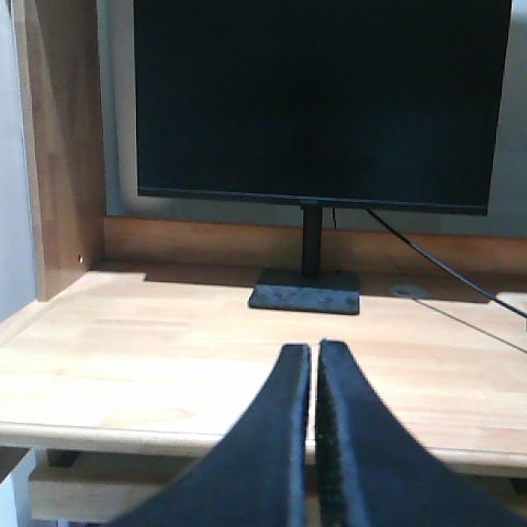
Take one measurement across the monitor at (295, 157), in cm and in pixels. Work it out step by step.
Real size ≈ 54.6 cm
Endpoints: (136, 157), (493, 157)
Size in the image = 493 - 136 = 357 px
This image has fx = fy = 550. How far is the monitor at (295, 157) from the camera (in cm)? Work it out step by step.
Depth = focal length * real size / size in the image = 550 * 54.6 / 357 = 84.1 cm
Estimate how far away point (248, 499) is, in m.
0.064
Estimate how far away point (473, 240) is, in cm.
103.2
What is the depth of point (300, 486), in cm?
6.9
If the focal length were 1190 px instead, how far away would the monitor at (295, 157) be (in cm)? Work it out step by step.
Depth = focal length * real size / size in the image = 1190 * 54.6 / 357 = 182.0 cm
